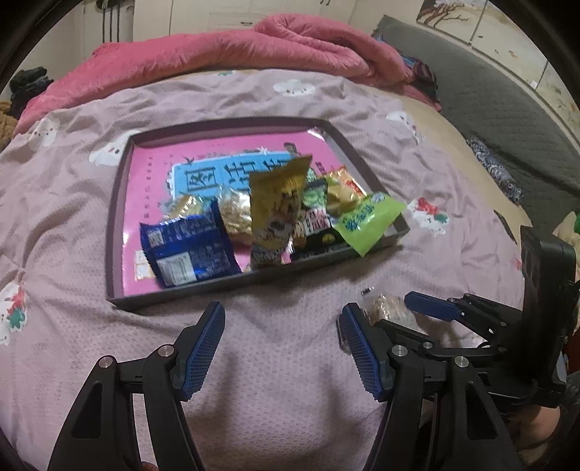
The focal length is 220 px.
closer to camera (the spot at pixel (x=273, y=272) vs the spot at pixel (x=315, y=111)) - The spot at pixel (x=273, y=272).
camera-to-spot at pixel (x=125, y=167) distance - 20.3 cm.
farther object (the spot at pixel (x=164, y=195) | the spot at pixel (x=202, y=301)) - The spot at pixel (x=164, y=195).
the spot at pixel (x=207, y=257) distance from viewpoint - 16.0 cm.
